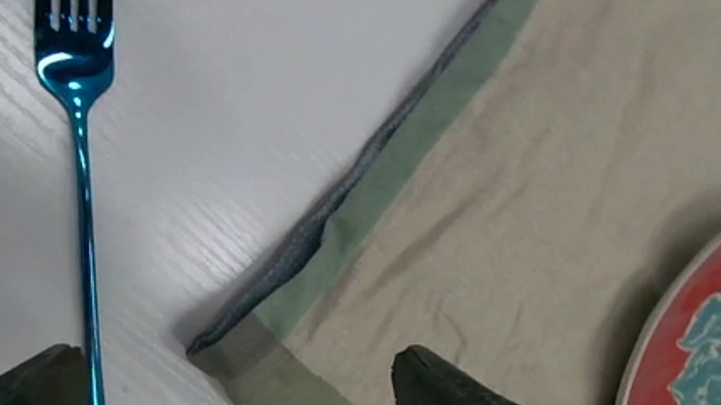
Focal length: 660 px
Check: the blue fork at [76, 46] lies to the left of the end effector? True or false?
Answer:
True
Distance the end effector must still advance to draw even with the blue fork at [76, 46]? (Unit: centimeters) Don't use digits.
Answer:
Ten centimetres
